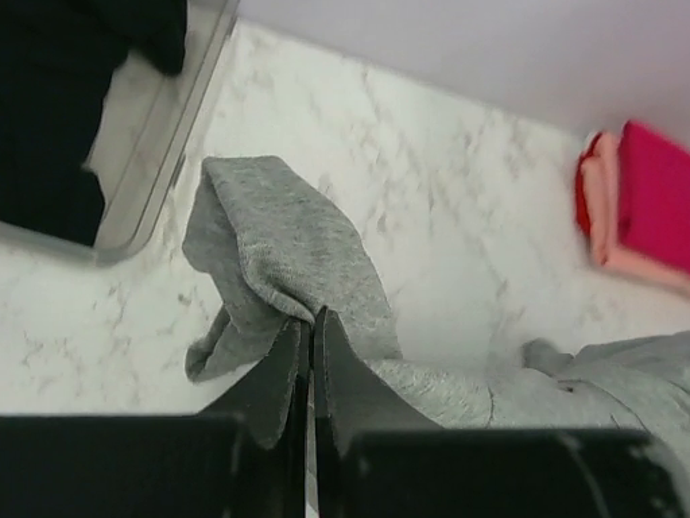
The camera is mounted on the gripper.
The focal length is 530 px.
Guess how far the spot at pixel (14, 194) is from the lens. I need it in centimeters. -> Maybe 48.7 centimeters.
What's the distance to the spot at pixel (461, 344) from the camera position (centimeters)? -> That's 65.1 centimeters.
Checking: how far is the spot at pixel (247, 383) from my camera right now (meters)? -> The spot at pixel (247, 383) sits about 0.092 meters away.
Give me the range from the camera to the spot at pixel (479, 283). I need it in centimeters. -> Somewhere near 70.0 centimeters.
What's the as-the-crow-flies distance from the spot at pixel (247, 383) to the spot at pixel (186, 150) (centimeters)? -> Roughly 56.7 centimeters.
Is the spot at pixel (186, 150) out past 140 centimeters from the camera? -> no
